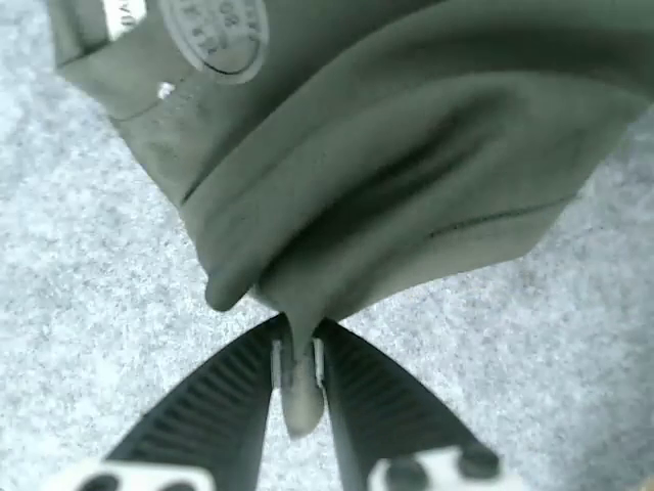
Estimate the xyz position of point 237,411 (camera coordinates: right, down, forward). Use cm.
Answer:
(-1.6, 3.4, 9.4)

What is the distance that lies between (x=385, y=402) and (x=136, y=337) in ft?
0.306

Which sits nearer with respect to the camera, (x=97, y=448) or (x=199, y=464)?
(x=199, y=464)

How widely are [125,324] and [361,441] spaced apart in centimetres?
9.5

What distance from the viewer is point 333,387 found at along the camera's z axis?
0.344 ft

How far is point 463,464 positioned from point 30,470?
0.182 meters

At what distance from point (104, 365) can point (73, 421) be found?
3.2cm

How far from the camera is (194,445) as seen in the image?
0.084 meters

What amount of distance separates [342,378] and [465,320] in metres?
0.069

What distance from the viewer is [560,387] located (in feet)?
0.576

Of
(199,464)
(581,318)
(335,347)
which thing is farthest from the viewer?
(581,318)

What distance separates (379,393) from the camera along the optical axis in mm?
98

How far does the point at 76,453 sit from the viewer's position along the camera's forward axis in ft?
0.585

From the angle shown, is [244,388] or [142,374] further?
[142,374]

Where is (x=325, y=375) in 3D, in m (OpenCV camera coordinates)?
(0.002, 0.034, 0.116)

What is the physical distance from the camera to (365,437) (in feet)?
0.287

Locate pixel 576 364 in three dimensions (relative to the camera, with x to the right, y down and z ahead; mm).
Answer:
(94, 45, 170)

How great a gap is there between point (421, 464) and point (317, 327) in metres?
0.055

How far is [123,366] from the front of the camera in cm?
15.9

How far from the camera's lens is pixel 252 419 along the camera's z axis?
0.094 metres

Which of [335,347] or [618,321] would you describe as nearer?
[335,347]

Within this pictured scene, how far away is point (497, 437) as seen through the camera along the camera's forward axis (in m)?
0.185

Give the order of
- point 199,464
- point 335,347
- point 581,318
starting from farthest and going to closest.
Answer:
point 581,318
point 335,347
point 199,464
